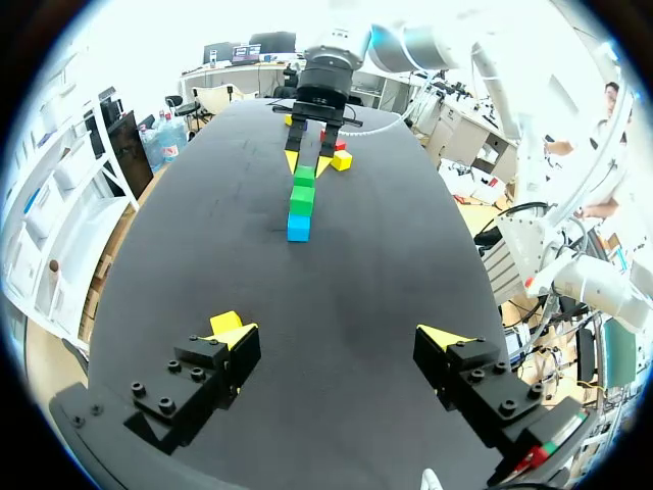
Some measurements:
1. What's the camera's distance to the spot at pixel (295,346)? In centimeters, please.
22.7 centimeters
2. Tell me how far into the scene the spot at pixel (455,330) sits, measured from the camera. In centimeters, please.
26.6 centimeters
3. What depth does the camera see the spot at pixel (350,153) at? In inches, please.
18.8 inches
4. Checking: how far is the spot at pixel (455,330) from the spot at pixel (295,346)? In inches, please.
8.9 inches
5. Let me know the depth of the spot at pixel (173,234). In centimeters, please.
27.7 centimeters
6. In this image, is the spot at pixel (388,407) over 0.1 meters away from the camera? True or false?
True
